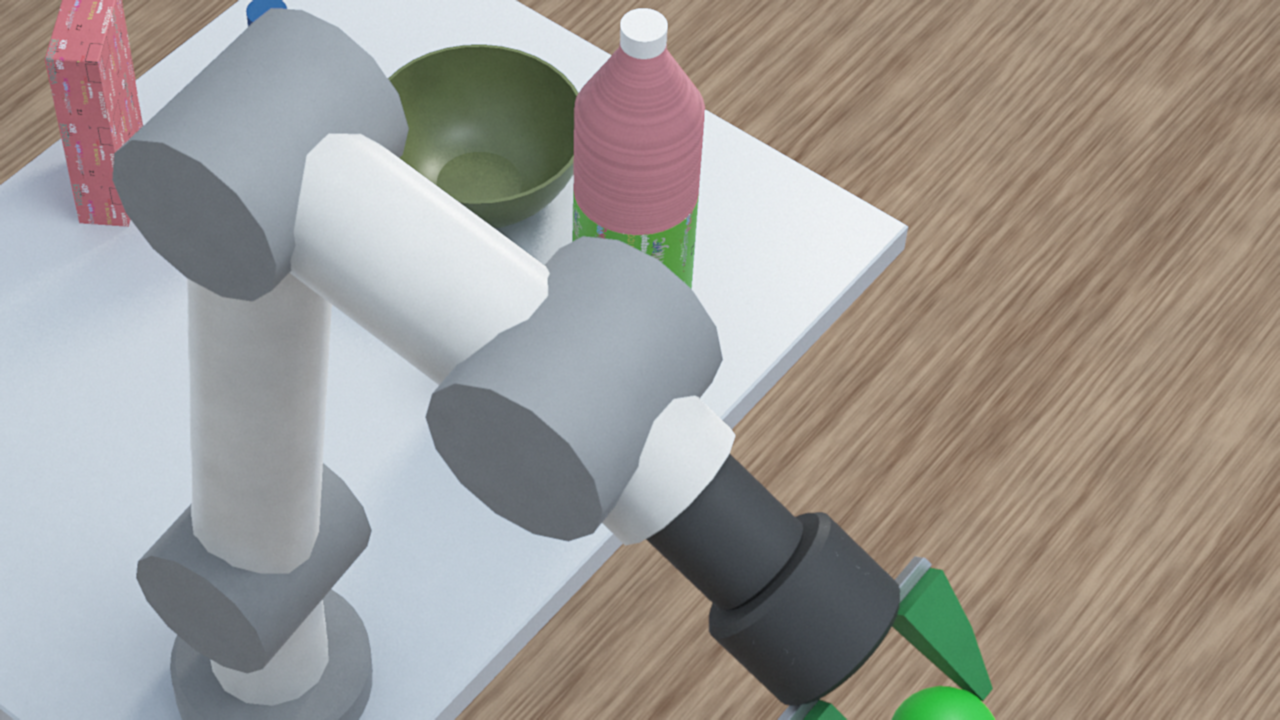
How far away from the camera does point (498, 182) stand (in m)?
1.970

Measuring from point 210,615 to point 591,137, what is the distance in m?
0.408

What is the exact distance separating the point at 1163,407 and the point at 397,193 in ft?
5.266

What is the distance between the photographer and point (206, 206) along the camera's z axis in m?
1.206

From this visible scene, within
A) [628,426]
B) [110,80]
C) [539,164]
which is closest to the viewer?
[628,426]

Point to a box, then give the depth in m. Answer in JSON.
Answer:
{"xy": [93, 101], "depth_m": 1.828}

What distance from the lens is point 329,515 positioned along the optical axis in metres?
1.551

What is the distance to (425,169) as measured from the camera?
6.470 ft

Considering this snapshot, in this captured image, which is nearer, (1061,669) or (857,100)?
(1061,669)

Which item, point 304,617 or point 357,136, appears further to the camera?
point 304,617

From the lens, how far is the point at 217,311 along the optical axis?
4.283 ft

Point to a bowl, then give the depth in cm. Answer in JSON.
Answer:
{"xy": [489, 128], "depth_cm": 199.4}

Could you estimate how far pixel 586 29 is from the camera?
2.987 metres

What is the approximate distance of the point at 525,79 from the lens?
1.976 m

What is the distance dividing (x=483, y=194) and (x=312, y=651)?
47.2 centimetres

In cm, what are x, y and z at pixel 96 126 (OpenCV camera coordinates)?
(-39.5, -17.0, 184.8)

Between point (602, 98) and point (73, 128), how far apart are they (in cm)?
42.6

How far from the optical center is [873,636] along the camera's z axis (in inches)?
47.93

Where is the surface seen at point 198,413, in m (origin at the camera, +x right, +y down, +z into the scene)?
(-0.244, 0.030, 1.403)
